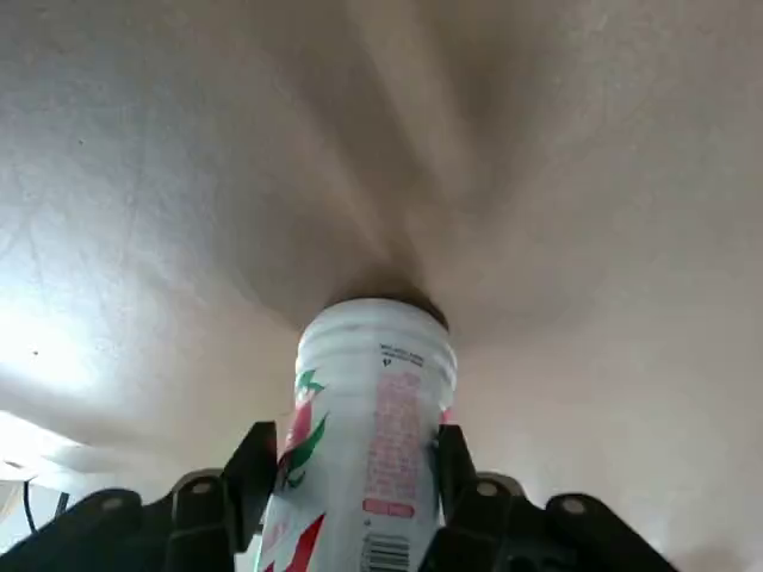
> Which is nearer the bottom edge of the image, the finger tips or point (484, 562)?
Point (484, 562).
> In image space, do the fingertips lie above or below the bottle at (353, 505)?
Above.
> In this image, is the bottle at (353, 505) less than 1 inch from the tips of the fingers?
No.
